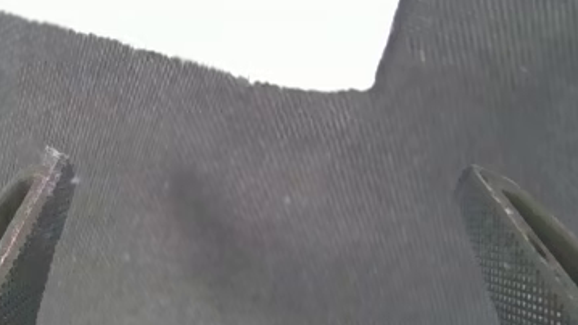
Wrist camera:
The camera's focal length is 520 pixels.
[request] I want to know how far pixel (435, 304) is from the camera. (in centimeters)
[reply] It's 19.6 centimeters away.
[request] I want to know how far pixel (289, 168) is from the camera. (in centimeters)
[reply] It's 17.3 centimeters away.
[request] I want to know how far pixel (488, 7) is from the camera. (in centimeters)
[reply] It's 15.9 centimeters away.
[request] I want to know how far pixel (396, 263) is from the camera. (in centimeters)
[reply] It's 18.9 centimeters away.
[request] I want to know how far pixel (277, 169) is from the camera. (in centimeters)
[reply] It's 17.3 centimeters away.
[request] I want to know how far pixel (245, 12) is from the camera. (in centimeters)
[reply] It's 15.3 centimeters away.
